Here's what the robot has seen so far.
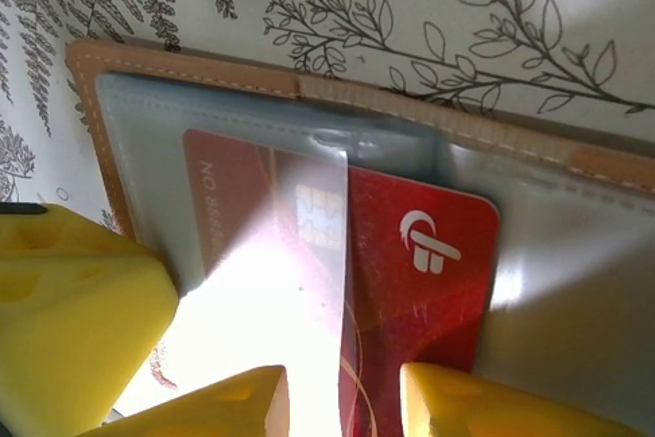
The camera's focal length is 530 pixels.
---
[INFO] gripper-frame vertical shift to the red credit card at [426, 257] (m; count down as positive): -0.027
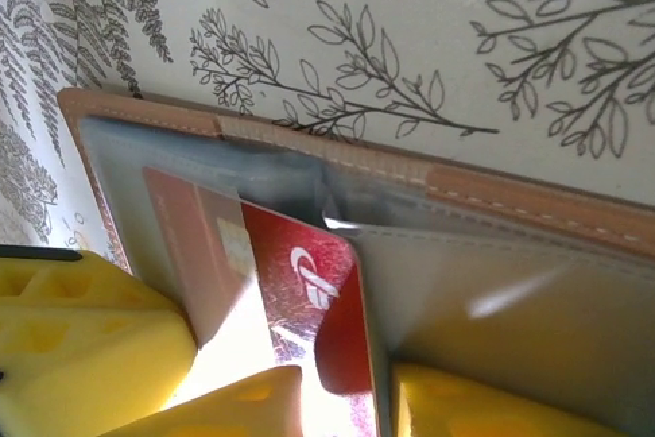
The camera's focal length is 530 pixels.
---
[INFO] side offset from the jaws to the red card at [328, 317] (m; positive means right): -0.004
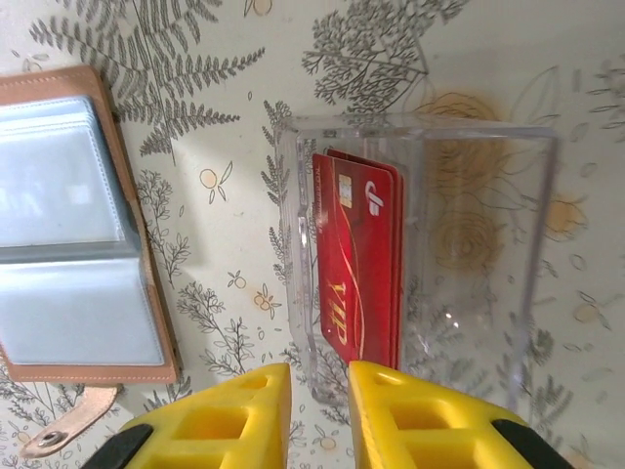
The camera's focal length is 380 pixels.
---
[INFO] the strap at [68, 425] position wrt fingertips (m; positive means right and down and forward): -0.129, 0.101, 0.067
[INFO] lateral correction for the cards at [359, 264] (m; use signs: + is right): 0.015
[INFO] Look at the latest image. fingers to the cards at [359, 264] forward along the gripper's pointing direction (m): 0.048
